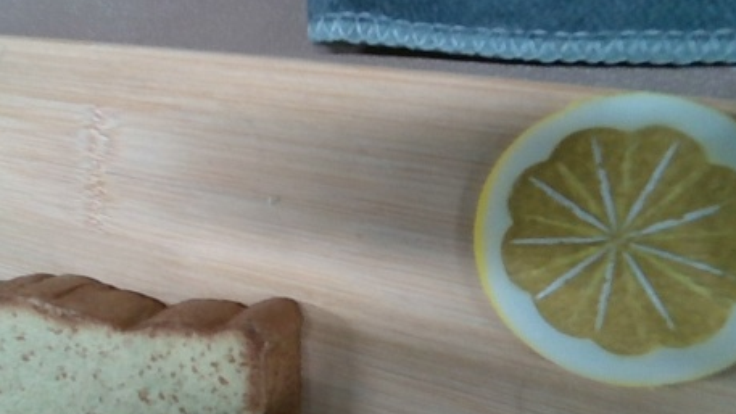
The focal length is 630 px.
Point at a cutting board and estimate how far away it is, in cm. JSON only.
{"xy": [173, 176], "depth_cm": 16.9}
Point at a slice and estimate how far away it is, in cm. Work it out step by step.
Position in the image: (638, 253)
Edges: (636, 94), (636, 382)
Size in the image = 382 − 94 = 288 px
Real size ≈ 5.8 cm
Distance = focal length × real size ÷ size in the image = 630 × 5.8 ÷ 288 = 12.7 cm
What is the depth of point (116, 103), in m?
0.172
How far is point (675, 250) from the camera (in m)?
0.119
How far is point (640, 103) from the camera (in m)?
0.117
